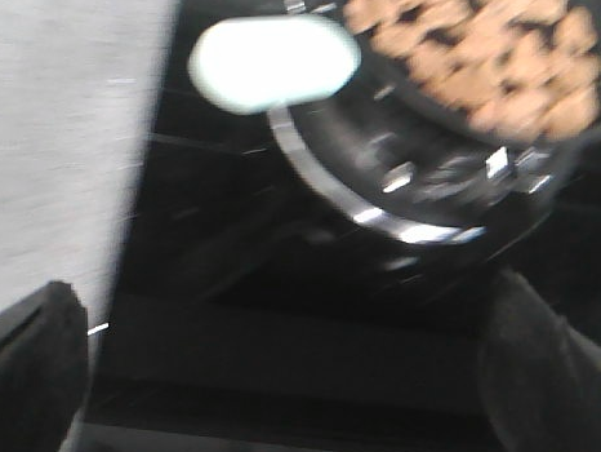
closest to lens, the point at (262, 323) or the point at (130, 32) = point at (262, 323)
sensor-to-point at (319, 123) distance (centimetres) = 32.4
the point at (31, 116) distance to camera (centimetres) = 30.9
viewer distance to the point at (323, 280) (centimetres) = 30.2
3D dist the point at (107, 434) to the point at (319, 123) (centimetres) = 17.3
est. distance the point at (415, 111) to the point at (323, 280) (centimetres) = 9.4
the point at (107, 434) depth (from camera) (centimetres) = 25.5
